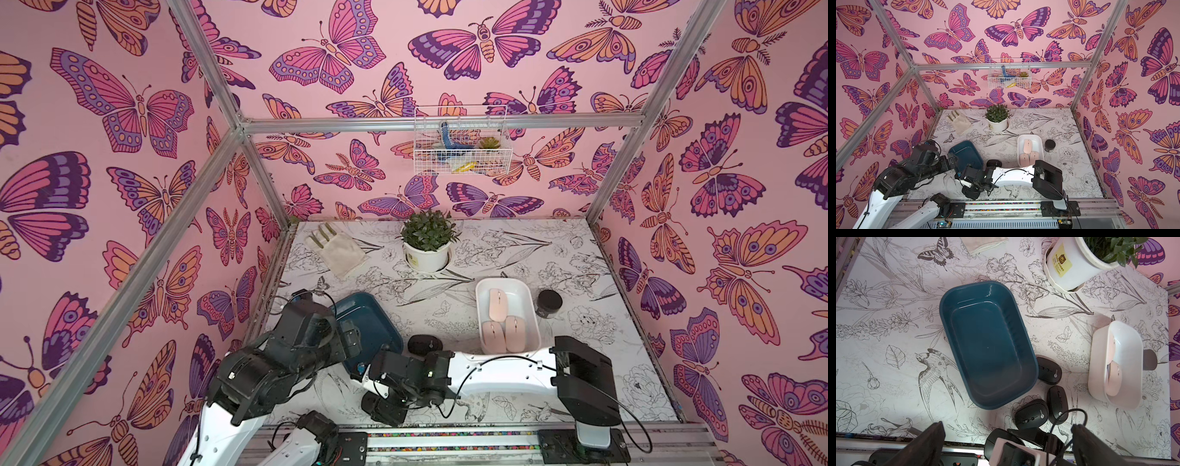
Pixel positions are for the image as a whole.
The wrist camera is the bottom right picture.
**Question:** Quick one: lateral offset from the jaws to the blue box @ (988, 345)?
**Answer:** Left 50 millimeters.

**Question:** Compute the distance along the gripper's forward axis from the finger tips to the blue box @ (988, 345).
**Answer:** About 255 millimeters.

